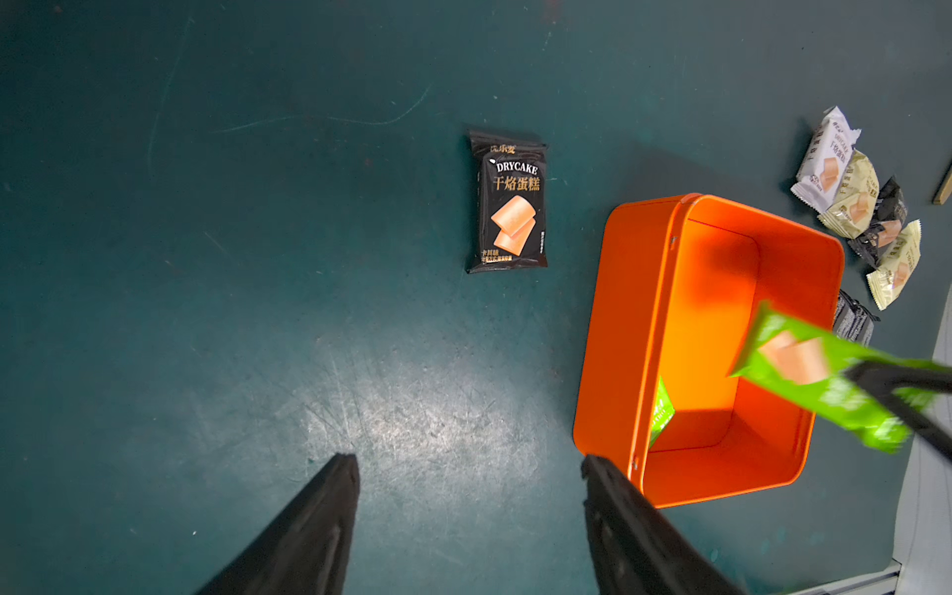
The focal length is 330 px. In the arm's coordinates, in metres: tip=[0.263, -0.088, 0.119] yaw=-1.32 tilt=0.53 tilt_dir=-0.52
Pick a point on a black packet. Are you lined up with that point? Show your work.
Black packet: at (510, 178)
Going straight down, the gripper lands at: (403, 364)
Error right in the image ≈ 0.061 m
Error up in the image ≈ 0.100 m
Image right, in the arm's axes = (cos(yaw), sin(yaw)) = (cos(-1.32), sin(-1.32)) = (0.248, -0.969)
Image up, in the arm's axes = (-sin(yaw), cos(yaw)) = (0.969, 0.248)
Move = error right * image right + error up * image up = 0.061 * (0.248, -0.969) + 0.100 * (0.969, 0.248) = (0.112, -0.034) m
Target = tip + move = (0.263, -0.088) + (0.112, -0.034) = (0.375, -0.122) m
Distance to move = sqrt(0.112^2 + (-0.034)^2) = 0.117 m
Lined up (within 0.02 m)? 0.117 >= 0.02, so no
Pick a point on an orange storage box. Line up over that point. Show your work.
Orange storage box: at (699, 255)
Going straight down, the gripper lands at: (403, 364)
Error right in the image ≈ 0.241 m
Error up in the image ≈ 0.057 m
Image right, in the arm's axes = (cos(yaw), sin(yaw)) = (cos(-1.32), sin(-1.32)) = (0.248, -0.969)
Image up, in the arm's axes = (-sin(yaw), cos(yaw)) = (0.969, 0.248)
Move = error right * image right + error up * image up = 0.241 * (0.248, -0.969) + 0.057 * (0.969, 0.248) = (0.115, -0.219) m
Target = tip + move = (0.263, -0.088) + (0.115, -0.219) = (0.378, -0.307) m
Distance to move = sqrt(0.115^2 + (-0.219)^2) = 0.247 m
Lined up before moving (within 0.02 m)? 0.247 >= 0.02, so no
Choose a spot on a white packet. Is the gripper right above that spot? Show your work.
White packet: at (828, 155)
Going straight down, the gripper lands at: (403, 364)
Error right in the image ≈ 0.391 m
Error up in the image ≈ 0.141 m
Image right, in the arm's axes = (cos(yaw), sin(yaw)) = (cos(-1.32), sin(-1.32)) = (0.248, -0.969)
Image up, in the arm's axes = (-sin(yaw), cos(yaw)) = (0.969, 0.248)
Move = error right * image right + error up * image up = 0.391 * (0.248, -0.969) + 0.141 * (0.969, 0.248) = (0.234, -0.344) m
Target = tip + move = (0.263, -0.088) + (0.234, -0.344) = (0.497, -0.432) m
Distance to move = sqrt(0.234^2 + (-0.344)^2) = 0.416 m
Lined up (within 0.02 m)? 0.416 >= 0.02, so no
